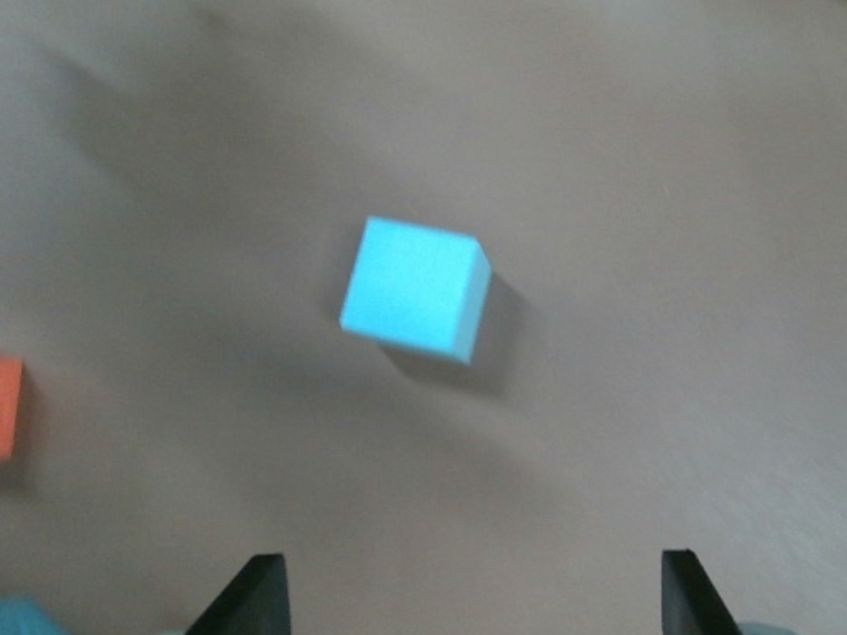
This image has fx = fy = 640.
1. Where do I need to move, side to side and up and down, to be pointing at the light blue block near (417, 286)? Report lengths in mm. Count right and down as positive.
(-38, -63)
2. Along the tool's pointing axis, how far past the tip is the loose orange block near (4, 407)? Report lengths in mm.
225
3. Give me the side offset to the loose orange block near (4, 407), measured from the fingertips. Report lengths in mm. Count right as positive.
-302
4. how much further does the gripper need to advance to be level with the light blue block near (417, 286)
Report lengths in mm.
166
